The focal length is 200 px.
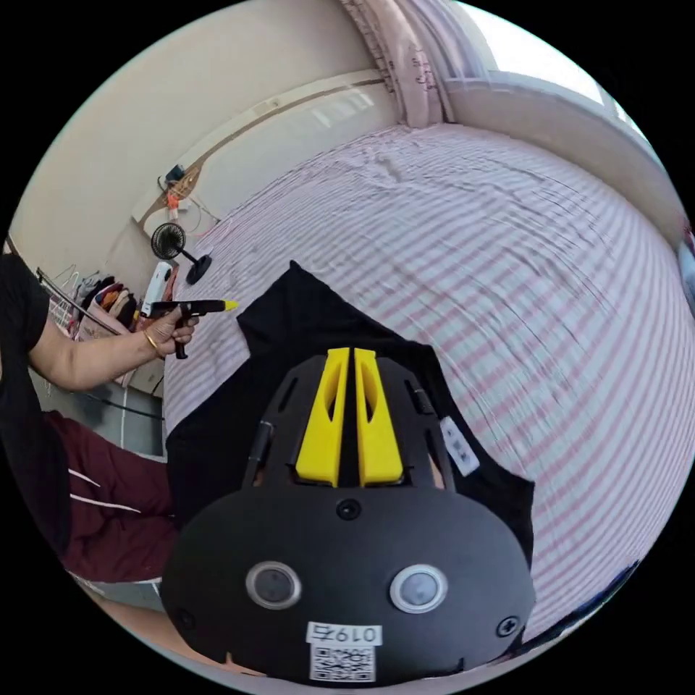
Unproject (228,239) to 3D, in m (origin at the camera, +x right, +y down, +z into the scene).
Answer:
(-0.574, -0.539, 0.781)

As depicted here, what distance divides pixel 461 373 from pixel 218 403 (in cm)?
43.4

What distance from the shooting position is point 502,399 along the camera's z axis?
0.638 feet

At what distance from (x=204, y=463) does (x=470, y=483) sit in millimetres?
464

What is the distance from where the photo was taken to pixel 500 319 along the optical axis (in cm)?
23.2

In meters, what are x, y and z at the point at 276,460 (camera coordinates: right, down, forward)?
(-0.024, 0.036, 0.060)

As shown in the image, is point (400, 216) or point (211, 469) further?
point (400, 216)

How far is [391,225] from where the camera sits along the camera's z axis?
1.305 feet

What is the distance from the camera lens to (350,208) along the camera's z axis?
1.622ft

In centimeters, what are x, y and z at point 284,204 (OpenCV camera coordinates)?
(-27.5, -62.9, 70.6)

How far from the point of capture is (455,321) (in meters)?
0.261

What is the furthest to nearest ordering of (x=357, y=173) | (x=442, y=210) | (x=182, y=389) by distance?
(x=357, y=173) > (x=182, y=389) > (x=442, y=210)

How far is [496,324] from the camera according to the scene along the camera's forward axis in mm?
232

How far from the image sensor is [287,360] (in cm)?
33.7

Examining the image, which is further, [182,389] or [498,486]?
[182,389]

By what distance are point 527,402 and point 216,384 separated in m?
0.568

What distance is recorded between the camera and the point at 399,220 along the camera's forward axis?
0.397m

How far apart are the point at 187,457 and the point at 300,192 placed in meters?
1.027

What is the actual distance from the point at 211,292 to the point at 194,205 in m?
0.723

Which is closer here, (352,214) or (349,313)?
(349,313)

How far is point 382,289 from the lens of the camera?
341 mm

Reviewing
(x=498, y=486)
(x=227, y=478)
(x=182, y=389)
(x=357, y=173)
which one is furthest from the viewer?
(x=357, y=173)

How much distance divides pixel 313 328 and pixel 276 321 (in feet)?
0.329
